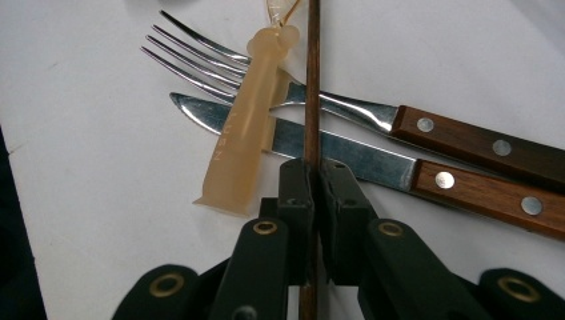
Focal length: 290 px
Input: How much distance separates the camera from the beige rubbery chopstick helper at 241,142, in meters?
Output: Its depth is about 0.11 m.
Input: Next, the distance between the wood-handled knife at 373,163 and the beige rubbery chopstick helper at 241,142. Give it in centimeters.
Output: approx 5 cm
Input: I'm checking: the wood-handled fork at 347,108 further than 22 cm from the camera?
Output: No
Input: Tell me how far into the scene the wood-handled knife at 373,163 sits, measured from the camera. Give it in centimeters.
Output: The camera is 11 cm from the wood-handled knife at 373,163.
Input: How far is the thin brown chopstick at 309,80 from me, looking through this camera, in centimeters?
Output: Somewhere near 12 cm.
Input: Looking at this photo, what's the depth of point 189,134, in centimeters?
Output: It's 12 cm away.
